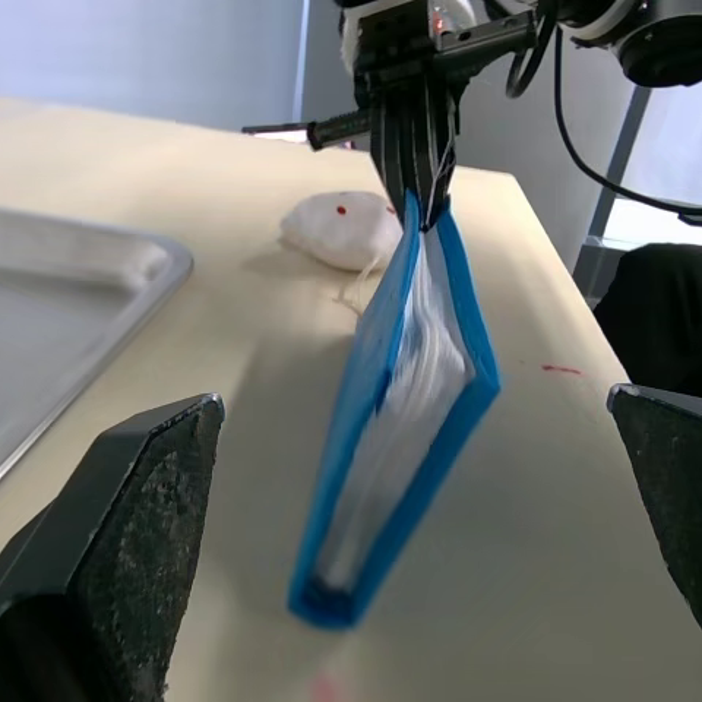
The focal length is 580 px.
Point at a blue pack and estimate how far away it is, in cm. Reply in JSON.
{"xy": [419, 386], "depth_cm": 13.2}
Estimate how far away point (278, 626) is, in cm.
15.3
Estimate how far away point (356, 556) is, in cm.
14.6
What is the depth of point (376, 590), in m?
0.15
